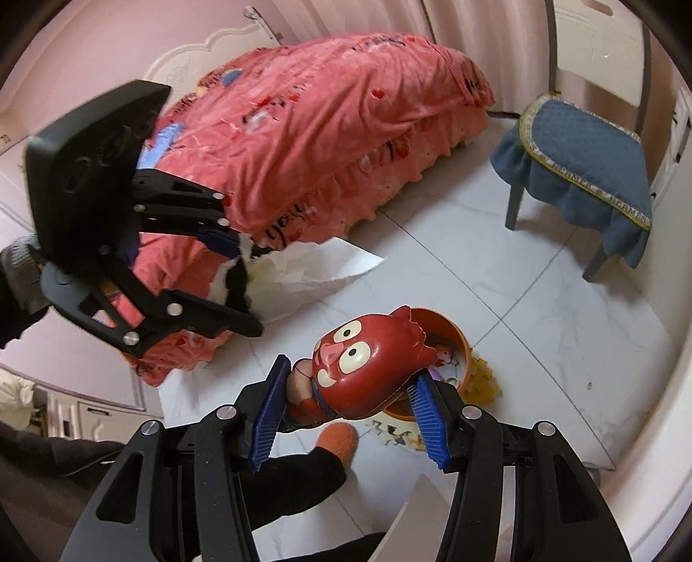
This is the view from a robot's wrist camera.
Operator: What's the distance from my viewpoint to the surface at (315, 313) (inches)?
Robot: 39.5 in
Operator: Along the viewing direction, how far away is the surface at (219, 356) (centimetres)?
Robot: 111.3 cm
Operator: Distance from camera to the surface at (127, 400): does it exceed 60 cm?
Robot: yes
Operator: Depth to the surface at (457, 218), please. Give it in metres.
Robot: 0.947 m
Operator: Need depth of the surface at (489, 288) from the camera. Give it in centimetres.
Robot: 79.4 cm
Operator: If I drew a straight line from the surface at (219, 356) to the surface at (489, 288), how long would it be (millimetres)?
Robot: 1154 mm
